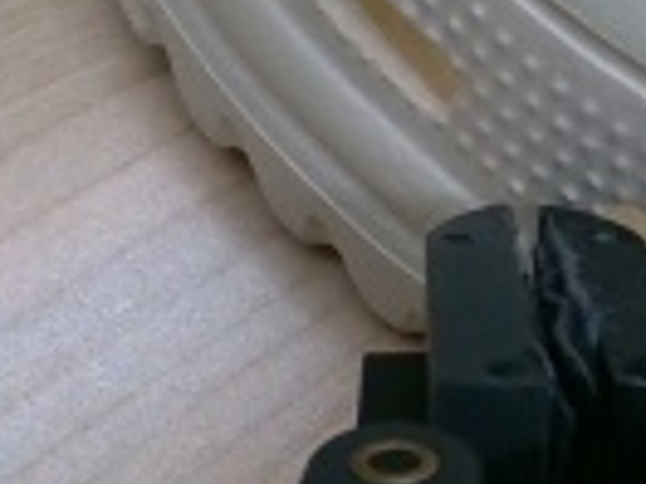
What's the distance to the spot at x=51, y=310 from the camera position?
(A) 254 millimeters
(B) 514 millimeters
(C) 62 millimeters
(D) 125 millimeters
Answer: (D) 125 millimeters
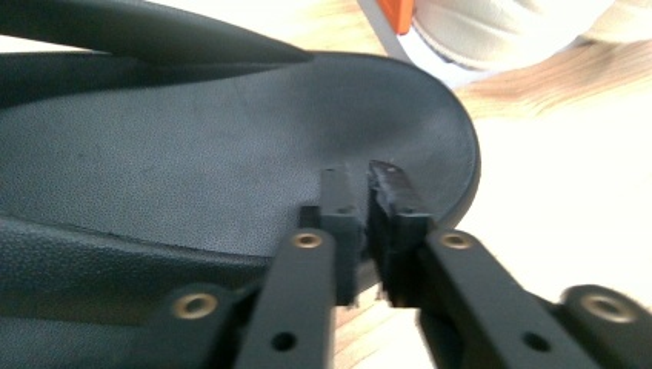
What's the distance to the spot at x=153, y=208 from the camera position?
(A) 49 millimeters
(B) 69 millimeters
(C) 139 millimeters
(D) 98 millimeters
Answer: (D) 98 millimeters
